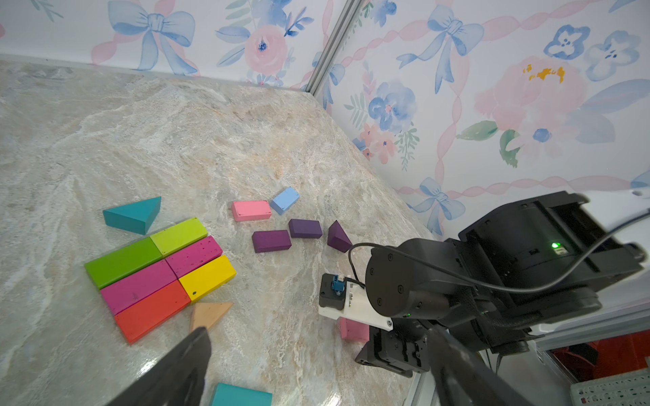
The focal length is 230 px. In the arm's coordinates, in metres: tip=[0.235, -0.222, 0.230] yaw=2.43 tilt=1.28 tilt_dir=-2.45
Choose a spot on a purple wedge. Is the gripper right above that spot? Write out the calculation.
Purple wedge: at (338, 237)
Going straight down, the gripper lands at: (218, 397)
Error right in the picture ≈ 0.147 m
Error up in the picture ≈ 0.227 m
Picture right, in the arm's axes = (cos(yaw), sin(yaw)) = (cos(2.43), sin(2.43)) = (-0.757, 0.653)
Picture up, in the arm's axes = (-sin(yaw), cos(yaw)) = (-0.653, -0.757)
Move = error right × picture right + error up × picture up = 0.147 × (-0.757, 0.653) + 0.227 × (-0.653, -0.757) = (-0.260, -0.076) m
Target = tip + move = (0.235, -0.222) + (-0.260, -0.076) = (-0.025, -0.298) m
Length of the move = √((-0.260)² + (-0.076)²) = 0.271 m
Lined up (within 0.02 m)? 0.271 ≥ 0.02, so no
